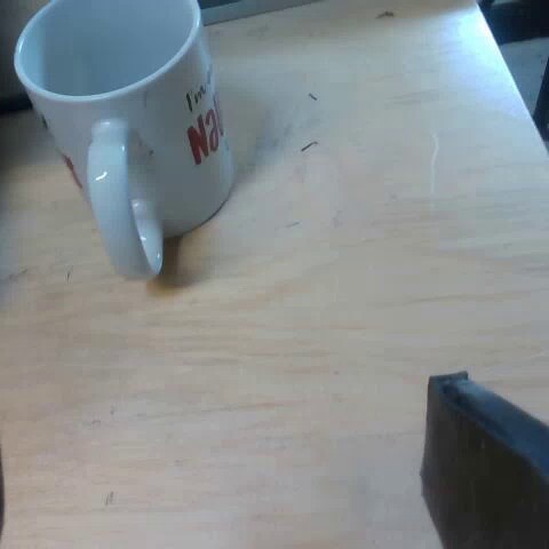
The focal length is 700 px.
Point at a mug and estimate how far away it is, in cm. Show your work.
Pixel: (172, 160)
Opposite edges: (58, 147), (220, 113)
Size in pixels = √((220 − 58)² + (147 − 113)²) = 166 px
True size ≈ 7.5 cm
Depth = focal length × true size ÷ size in pixels = 700 × 7.5 ÷ 166 = 31.6 cm
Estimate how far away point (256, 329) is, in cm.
31.1
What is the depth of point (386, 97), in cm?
37.4
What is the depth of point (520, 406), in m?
0.268
